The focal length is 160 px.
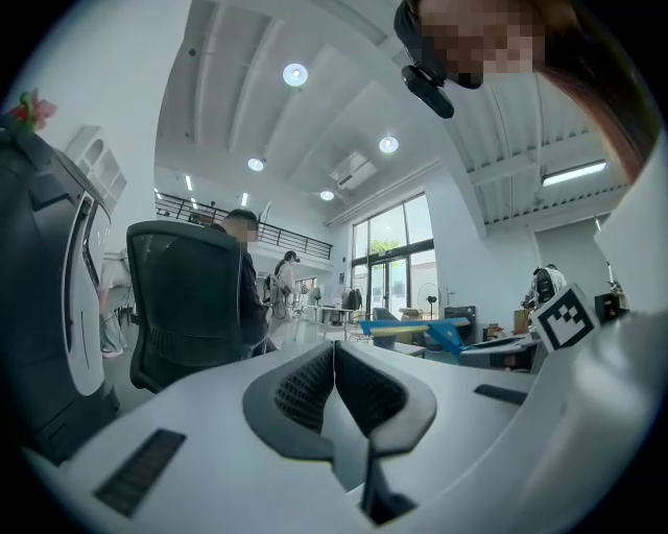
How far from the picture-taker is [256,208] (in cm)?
569.6

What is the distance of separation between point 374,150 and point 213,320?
576.6cm

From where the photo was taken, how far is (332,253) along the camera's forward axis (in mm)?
7632

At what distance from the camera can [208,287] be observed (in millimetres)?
391

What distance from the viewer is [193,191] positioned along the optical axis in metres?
4.241

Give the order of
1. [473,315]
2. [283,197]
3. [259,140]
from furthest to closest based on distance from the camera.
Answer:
[283,197], [259,140], [473,315]

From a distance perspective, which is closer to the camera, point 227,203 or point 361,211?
point 227,203

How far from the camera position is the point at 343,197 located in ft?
21.270

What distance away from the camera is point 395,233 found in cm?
542.7

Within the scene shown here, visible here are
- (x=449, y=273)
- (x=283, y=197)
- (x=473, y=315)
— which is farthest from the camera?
(x=283, y=197)

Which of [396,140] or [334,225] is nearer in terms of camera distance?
[396,140]

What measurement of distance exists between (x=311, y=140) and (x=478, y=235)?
18.041 ft

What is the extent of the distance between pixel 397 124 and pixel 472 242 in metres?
3.728

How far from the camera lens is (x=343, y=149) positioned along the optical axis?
4487 mm

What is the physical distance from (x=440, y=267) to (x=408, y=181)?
303.0 cm

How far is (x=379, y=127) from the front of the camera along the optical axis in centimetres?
352.2

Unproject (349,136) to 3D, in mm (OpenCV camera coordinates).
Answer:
(462, -3925, 3970)

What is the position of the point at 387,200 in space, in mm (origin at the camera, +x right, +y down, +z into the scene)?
(1988, -2409, 5423)

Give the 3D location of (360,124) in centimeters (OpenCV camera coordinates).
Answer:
(75.4, -398.7, 354.0)

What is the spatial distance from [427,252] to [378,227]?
2.359 meters

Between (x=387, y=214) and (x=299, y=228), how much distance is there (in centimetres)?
378.5

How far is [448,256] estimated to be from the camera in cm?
360.5

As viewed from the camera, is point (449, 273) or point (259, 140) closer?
point (449, 273)
